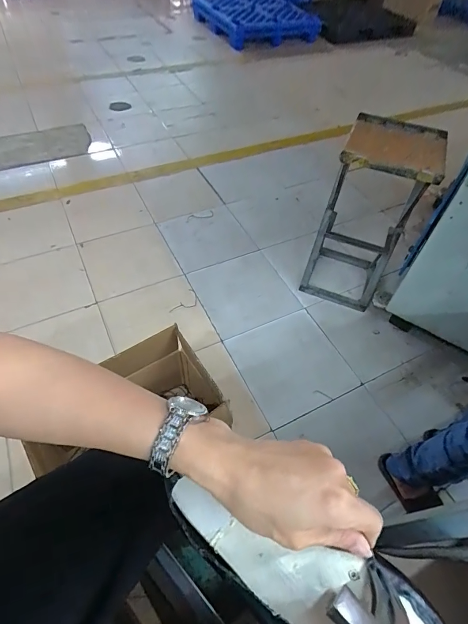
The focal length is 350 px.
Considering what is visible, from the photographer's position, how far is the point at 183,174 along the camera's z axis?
6.883 ft

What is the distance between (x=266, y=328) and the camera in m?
1.470

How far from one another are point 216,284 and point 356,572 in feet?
4.657

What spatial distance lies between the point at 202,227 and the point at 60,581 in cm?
162.1

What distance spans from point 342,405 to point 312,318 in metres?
0.390

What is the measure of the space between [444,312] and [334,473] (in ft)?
4.150

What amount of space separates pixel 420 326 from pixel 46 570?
140.9 cm

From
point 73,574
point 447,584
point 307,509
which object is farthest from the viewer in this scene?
point 447,584

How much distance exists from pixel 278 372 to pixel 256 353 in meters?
0.116

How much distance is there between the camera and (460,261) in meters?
1.112

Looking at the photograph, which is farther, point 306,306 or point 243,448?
point 306,306

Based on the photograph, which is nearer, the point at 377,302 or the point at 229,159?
the point at 377,302

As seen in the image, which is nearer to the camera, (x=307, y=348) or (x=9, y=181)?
(x=307, y=348)

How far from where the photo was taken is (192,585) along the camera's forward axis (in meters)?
0.679

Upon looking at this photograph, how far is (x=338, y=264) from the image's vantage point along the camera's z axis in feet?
5.630

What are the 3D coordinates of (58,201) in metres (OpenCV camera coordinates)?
(-0.946, -0.593, 1.865)

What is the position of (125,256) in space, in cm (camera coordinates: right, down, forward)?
(-56.3, -28.9, 179.3)

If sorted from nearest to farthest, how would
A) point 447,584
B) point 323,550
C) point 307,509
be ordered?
point 307,509 → point 323,550 → point 447,584

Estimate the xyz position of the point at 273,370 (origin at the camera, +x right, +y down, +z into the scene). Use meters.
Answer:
(0.154, 0.226, 1.350)

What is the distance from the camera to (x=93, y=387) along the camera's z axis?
248 millimetres

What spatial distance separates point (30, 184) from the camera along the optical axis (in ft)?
7.348

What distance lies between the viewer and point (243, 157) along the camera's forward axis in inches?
85.72

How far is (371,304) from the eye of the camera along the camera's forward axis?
1.506 metres
